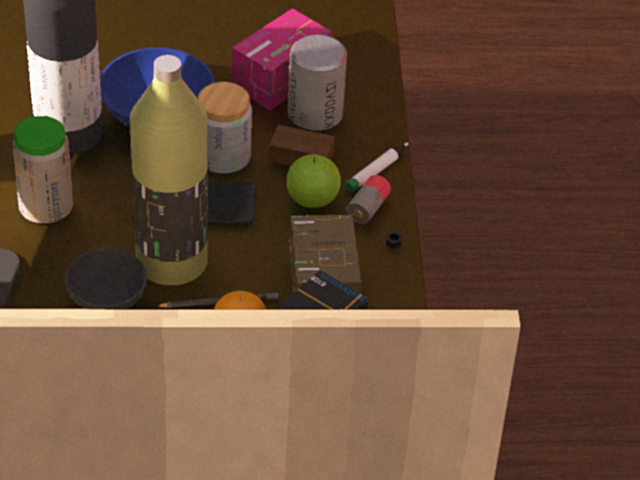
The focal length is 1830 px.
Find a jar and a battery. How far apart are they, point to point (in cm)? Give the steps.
Jar: at (227, 126), depth ≈ 231.8 cm
Battery: at (368, 199), depth ≈ 231.0 cm
Difference across the image ≈ 20.1 cm
Depth difference = 231.8 - 231.0 = 0.8 cm
Distance = √(difference across the image² + depth difference²) = √(20.1² + 0.8²) = 20.1 cm
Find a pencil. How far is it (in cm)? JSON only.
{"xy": [211, 301], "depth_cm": 220.8}
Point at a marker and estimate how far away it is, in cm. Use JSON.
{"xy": [374, 168], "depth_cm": 237.8}
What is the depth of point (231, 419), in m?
1.672
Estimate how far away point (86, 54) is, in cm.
229.6
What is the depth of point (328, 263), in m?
2.176
